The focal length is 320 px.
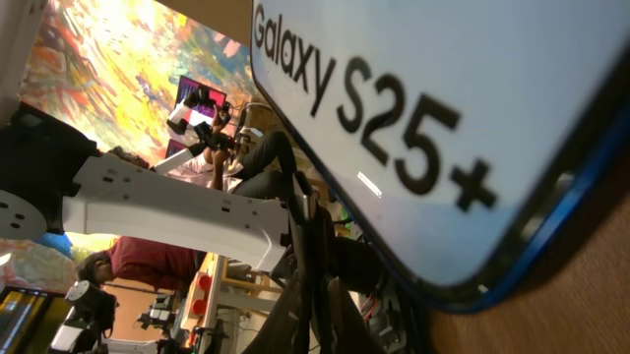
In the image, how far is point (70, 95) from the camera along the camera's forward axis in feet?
7.747

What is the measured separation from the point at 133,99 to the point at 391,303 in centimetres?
262.8

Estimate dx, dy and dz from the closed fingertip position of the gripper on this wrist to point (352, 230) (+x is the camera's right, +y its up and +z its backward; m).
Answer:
(0.061, -0.046, -0.381)

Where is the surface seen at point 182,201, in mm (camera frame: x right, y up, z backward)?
(-120, -23, -296)

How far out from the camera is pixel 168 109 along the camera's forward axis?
2508 millimetres

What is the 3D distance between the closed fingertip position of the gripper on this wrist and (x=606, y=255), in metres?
0.244

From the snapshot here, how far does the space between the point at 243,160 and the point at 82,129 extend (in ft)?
5.204

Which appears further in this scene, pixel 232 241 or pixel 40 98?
pixel 40 98

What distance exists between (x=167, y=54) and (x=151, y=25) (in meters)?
0.207

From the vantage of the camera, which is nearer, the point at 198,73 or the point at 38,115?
the point at 38,115

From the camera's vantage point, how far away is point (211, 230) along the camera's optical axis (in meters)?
0.301

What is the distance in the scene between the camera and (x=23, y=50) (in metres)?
0.210

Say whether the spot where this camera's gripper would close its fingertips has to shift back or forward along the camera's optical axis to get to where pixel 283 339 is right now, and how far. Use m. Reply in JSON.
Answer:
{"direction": "back", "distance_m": 0.033}

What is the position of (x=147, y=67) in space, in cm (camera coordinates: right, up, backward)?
(-118.8, 78.7, -228.5)

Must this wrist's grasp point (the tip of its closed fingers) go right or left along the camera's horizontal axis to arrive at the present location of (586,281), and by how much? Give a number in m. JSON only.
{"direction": "right", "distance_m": 0.198}

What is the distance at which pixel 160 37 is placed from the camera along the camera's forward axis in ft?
7.127

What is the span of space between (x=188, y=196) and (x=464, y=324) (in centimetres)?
29.1

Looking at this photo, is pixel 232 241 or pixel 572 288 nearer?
pixel 572 288

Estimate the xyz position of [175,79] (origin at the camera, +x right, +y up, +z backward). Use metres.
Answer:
(-1.016, 0.726, -2.368)

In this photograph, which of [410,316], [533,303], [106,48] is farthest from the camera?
[106,48]

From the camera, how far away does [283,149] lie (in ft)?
5.968

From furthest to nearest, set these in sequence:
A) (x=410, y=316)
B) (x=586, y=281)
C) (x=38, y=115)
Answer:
1. (x=410, y=316)
2. (x=38, y=115)
3. (x=586, y=281)

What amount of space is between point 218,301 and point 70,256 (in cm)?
306.0

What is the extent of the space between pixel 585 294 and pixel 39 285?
196.89 inches

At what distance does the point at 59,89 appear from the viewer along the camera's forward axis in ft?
7.640

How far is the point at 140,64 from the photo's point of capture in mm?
2269

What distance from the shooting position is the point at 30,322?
3.584 m
